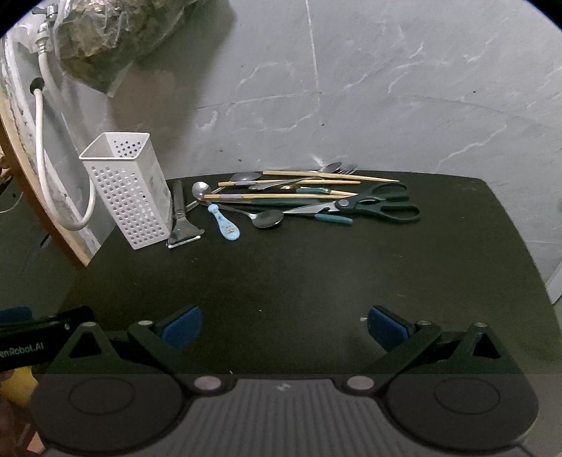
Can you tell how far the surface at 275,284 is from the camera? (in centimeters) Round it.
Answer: Looks like 29 cm.
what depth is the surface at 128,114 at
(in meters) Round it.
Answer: Roughly 0.42 m.
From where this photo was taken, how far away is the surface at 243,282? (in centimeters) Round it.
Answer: It's 30 cm away.
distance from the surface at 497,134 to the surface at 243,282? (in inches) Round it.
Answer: Somewhere around 19 in.
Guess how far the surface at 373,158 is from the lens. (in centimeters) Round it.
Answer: 42 cm from the camera.
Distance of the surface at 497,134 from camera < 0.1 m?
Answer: No
